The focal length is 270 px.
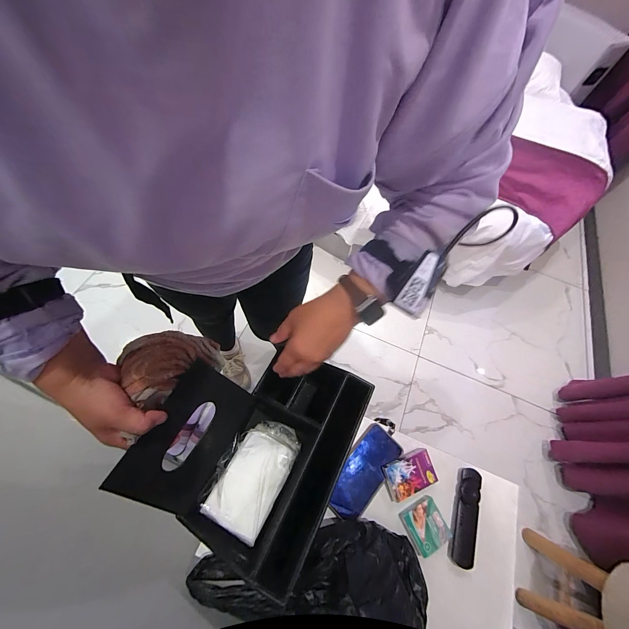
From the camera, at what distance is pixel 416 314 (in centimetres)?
29.1

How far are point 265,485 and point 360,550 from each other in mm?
157

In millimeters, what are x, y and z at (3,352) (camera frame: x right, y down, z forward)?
(-306, 38, 264)

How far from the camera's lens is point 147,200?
0.579 ft

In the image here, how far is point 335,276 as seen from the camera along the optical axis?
1437mm

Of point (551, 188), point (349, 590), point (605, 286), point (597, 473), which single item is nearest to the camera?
point (349, 590)

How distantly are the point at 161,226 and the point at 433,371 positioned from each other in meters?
1.287

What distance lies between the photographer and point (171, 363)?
1.162 ft

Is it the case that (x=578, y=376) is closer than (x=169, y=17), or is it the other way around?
(x=169, y=17)

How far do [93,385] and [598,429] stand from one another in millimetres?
1648

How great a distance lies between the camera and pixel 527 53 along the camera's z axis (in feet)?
0.647

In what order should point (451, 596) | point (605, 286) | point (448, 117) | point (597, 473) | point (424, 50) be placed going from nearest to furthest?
point (424, 50) → point (448, 117) → point (451, 596) → point (597, 473) → point (605, 286)

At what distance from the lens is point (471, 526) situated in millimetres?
461

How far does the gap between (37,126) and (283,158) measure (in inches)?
5.22

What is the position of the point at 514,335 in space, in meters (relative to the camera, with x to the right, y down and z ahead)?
(1.048, 0.111, 1.398)

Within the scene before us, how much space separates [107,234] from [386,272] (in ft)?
0.852

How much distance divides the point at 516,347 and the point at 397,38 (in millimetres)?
1616

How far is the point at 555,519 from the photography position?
101.4cm

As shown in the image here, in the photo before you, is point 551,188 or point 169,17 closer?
point 169,17

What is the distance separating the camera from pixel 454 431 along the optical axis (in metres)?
1.133

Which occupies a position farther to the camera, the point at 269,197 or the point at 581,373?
the point at 581,373

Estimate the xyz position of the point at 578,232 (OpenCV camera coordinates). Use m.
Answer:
(1.595, -0.495, 1.614)

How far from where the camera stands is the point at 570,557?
870 mm
